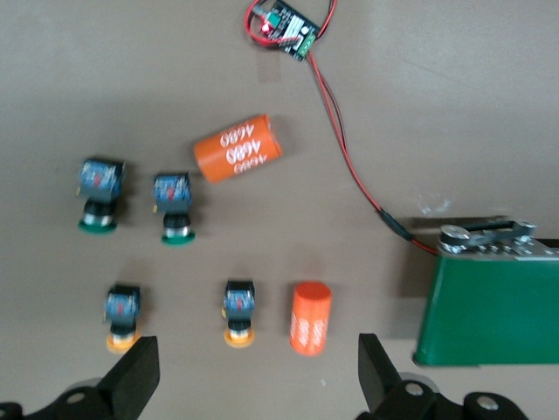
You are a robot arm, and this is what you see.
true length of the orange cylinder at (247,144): 3.1 in
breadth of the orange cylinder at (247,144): 1.7 in
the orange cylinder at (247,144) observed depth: 12.9 in
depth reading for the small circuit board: 12.4 in
